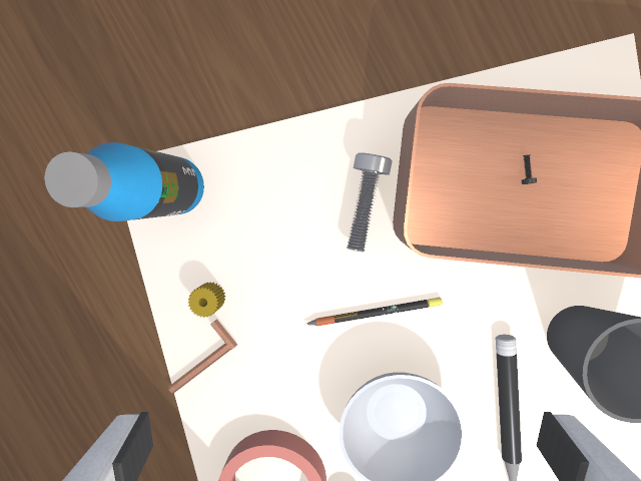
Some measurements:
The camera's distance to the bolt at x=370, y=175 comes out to 33.3 cm.
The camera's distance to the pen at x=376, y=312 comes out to 36.0 cm.
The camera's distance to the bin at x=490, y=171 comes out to 34.6 cm.
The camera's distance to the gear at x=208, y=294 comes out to 35.1 cm.
